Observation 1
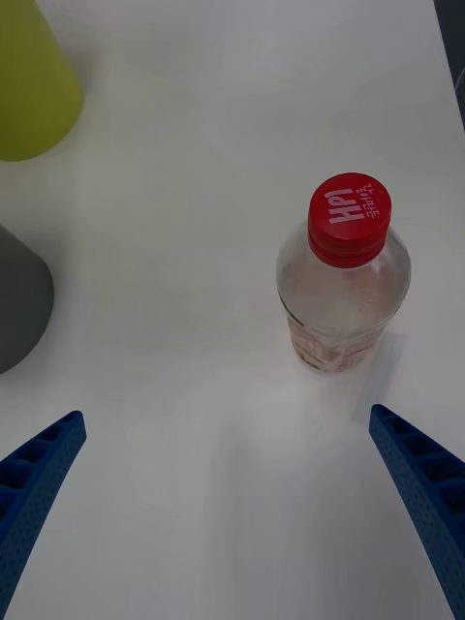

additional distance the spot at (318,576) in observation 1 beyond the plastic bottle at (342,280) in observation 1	118 mm.
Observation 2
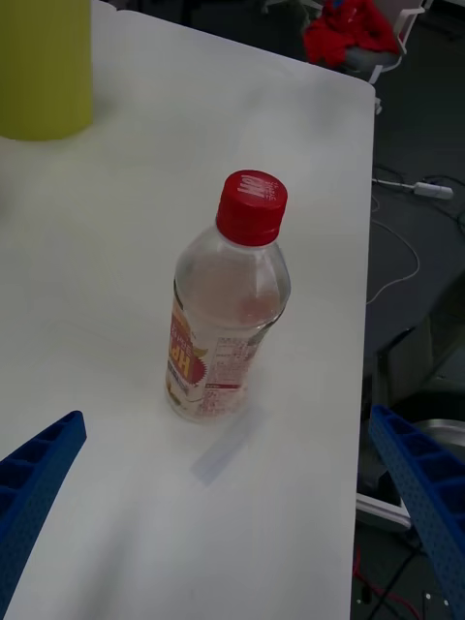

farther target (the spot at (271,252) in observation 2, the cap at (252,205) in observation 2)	The spot at (271,252) in observation 2.
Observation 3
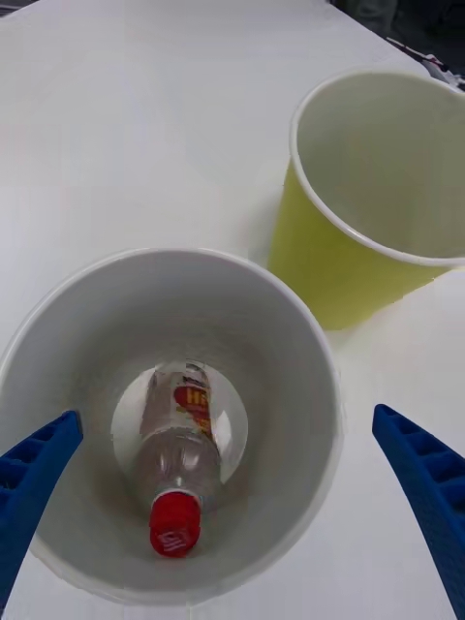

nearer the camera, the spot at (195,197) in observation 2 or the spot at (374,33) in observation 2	The spot at (195,197) in observation 2.
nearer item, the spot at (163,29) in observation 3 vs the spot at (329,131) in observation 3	The spot at (329,131) in observation 3.
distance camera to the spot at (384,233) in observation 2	1860 mm.
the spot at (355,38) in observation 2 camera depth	2186 mm.
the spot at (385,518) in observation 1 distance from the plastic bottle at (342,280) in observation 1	221 mm.
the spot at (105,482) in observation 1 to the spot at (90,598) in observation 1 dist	90 mm.
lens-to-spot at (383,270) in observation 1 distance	169 mm.
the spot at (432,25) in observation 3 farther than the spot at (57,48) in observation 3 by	1381 mm.
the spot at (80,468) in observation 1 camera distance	348 mm.
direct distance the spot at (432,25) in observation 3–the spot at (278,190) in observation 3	2233 mm.
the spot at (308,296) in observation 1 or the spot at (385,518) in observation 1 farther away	The spot at (385,518) in observation 1.
